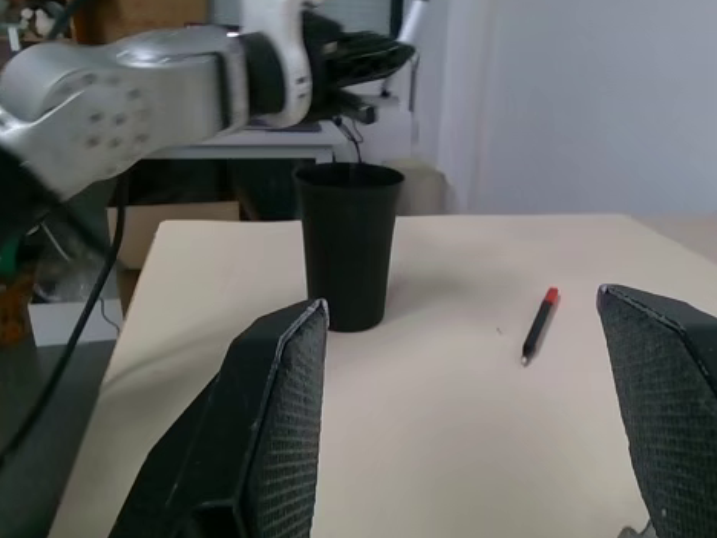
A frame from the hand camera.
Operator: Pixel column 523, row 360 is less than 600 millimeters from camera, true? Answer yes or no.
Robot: Yes.
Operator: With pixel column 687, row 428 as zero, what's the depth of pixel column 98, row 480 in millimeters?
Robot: 242 millimeters farther.
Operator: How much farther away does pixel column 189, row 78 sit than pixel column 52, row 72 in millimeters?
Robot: About 46 millimeters.
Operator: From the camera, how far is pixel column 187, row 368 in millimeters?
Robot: About 407 millimeters.
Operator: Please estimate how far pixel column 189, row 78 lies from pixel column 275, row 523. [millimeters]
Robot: 292 millimeters
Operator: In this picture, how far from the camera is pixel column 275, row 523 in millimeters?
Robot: That's 68 millimeters.
